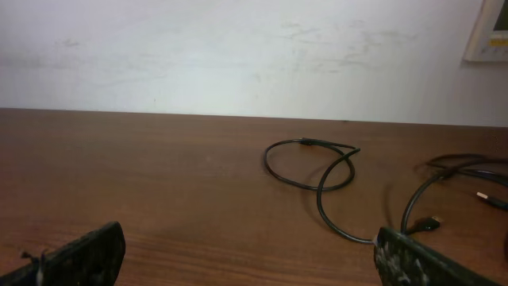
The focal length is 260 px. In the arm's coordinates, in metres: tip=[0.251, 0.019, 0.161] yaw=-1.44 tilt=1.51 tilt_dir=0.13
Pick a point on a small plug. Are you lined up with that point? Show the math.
Small plug: at (432, 220)
Where the gripper would land, going straight down: below the picture
Gap right in the picture ≈ 0.222 m
Gap up in the picture ≈ 0.169 m
Picture right, in the arm's axes = (cos(yaw), sin(yaw)) = (cos(-1.44), sin(-1.44)) = (0.130, -0.991)
Picture up, in the arm's axes = (-sin(yaw), cos(yaw)) = (0.991, 0.130)
Move = gap right × picture right + gap up × picture up = 0.222 × (0.130, -0.991) + 0.169 × (0.991, 0.130) = (0.196, -0.198) m
New position = tip + move = (0.251, 0.019) + (0.196, -0.198) = (0.447, -0.179) m
Distance to move = √(0.196² + (-0.198)²) = 0.279 m
Lined up (within 0.02 m)? 0.279 ≥ 0.02, so no
